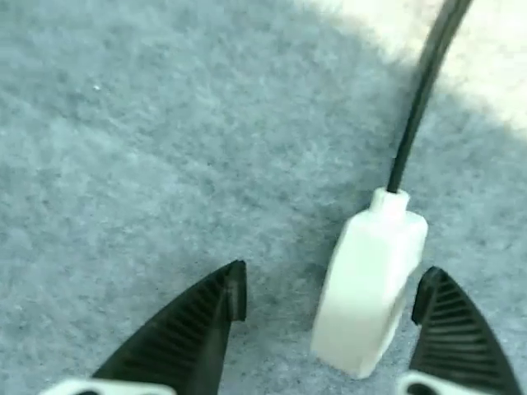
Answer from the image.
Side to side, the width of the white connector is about 2.4 cm.
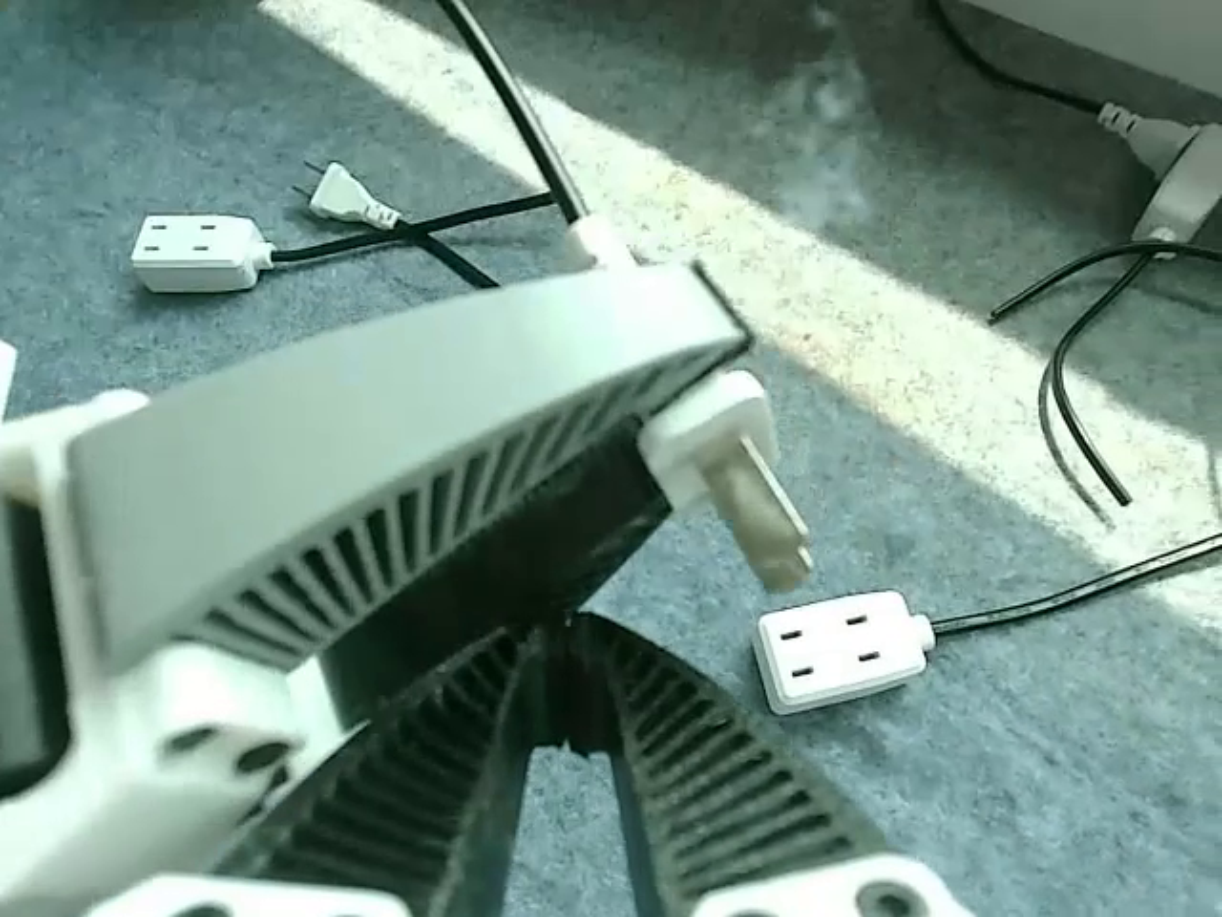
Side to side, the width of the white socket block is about 3.1 cm.
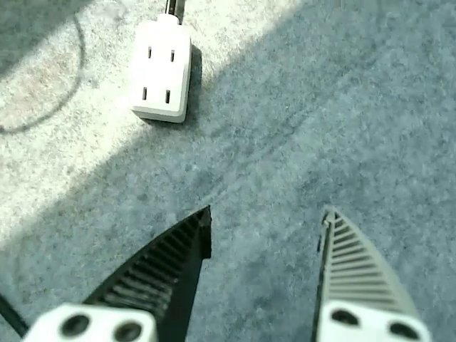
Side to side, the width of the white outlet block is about 3.0 cm.
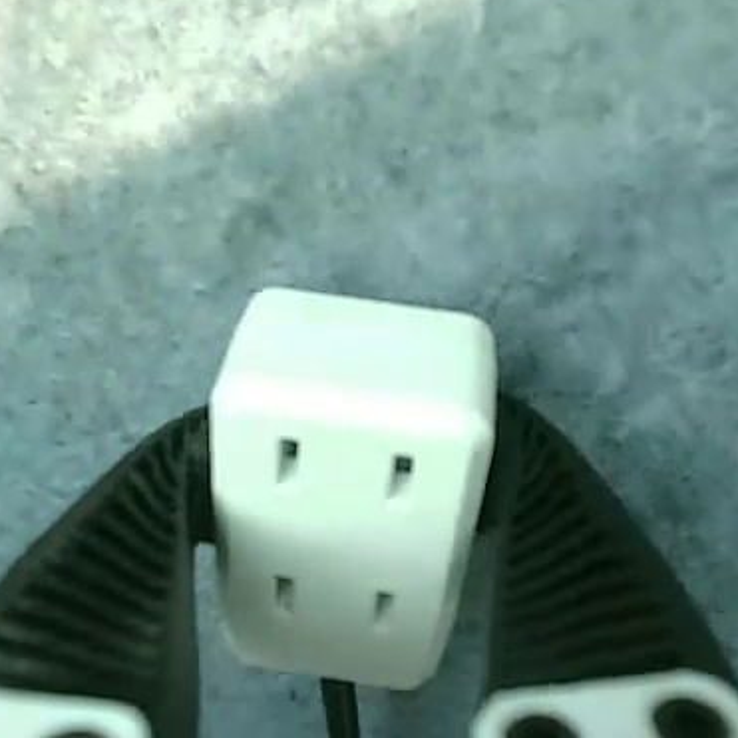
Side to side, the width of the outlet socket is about 3.1 cm.
